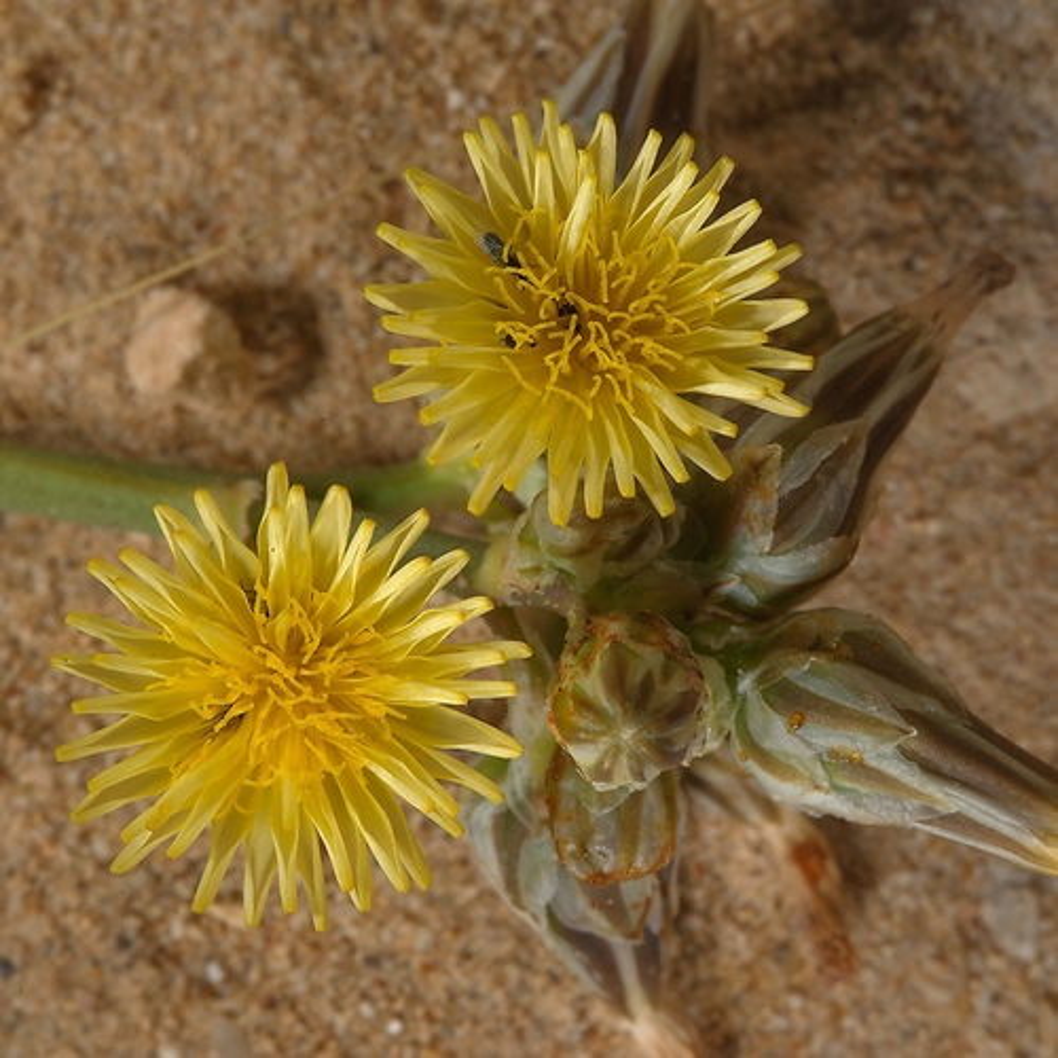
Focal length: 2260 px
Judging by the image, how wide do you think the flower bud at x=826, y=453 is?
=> 6 millimeters
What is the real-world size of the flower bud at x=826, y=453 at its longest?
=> 16 millimeters
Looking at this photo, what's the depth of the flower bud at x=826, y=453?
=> 85 millimeters
